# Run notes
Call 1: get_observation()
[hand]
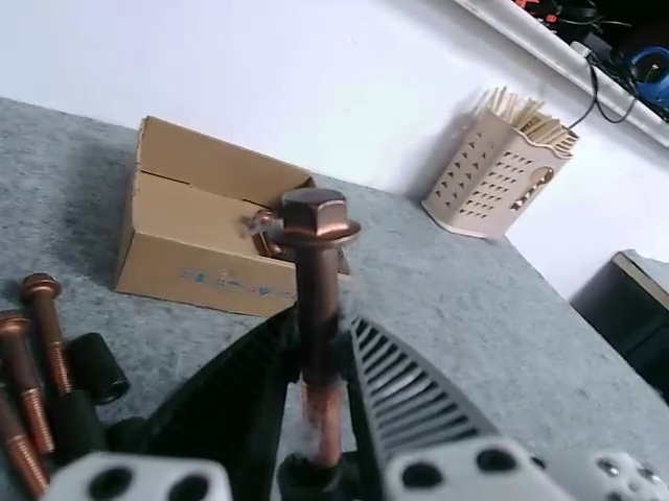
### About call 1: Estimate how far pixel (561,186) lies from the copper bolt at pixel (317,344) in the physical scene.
around 68.7 cm

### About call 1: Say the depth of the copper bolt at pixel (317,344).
around 11.4 cm

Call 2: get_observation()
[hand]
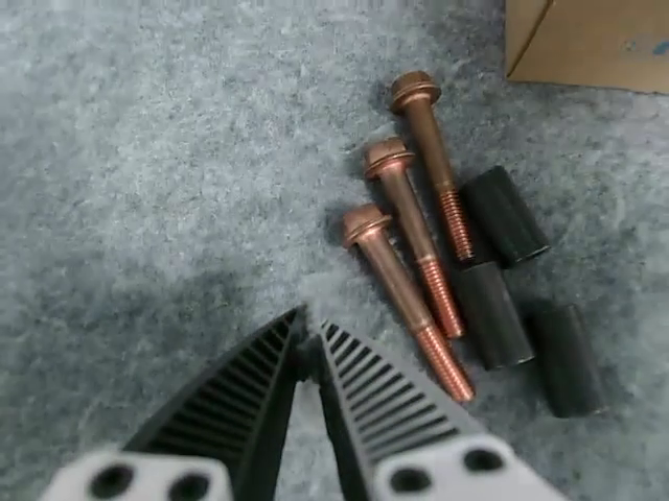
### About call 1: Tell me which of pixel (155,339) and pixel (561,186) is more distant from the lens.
pixel (561,186)

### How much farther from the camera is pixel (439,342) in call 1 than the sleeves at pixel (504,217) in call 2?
25.5 cm

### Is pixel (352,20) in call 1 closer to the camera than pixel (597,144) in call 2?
nope

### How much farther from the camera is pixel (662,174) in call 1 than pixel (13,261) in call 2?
60.5 cm

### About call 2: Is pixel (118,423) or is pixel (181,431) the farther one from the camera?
pixel (118,423)

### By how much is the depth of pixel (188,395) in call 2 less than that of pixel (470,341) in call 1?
34.8 cm

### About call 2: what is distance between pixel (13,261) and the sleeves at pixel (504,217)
around 17.5 cm

